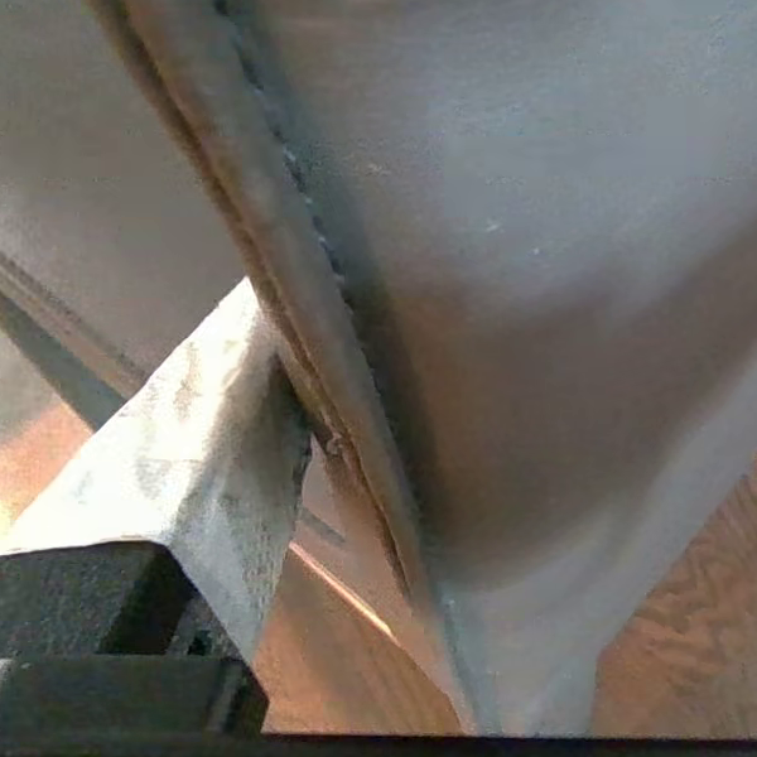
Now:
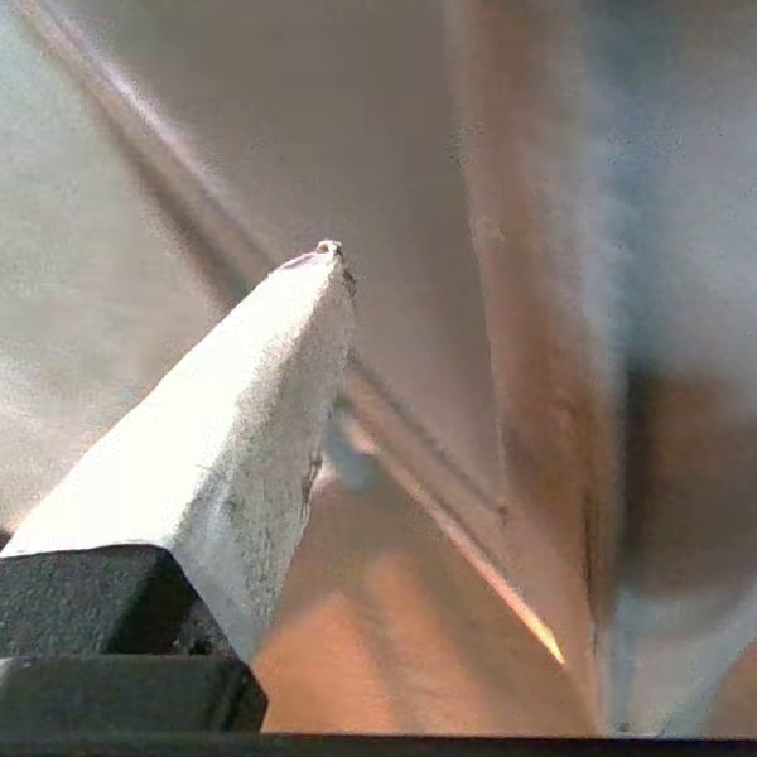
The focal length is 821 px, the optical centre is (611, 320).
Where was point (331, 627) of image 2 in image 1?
hidden
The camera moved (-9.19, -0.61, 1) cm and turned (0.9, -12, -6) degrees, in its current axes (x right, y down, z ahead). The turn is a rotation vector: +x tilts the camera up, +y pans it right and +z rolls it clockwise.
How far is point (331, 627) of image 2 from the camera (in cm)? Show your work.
Same point in image 1: hidden, so can't triangulate
Estimated depth ≈ 72.2 cm
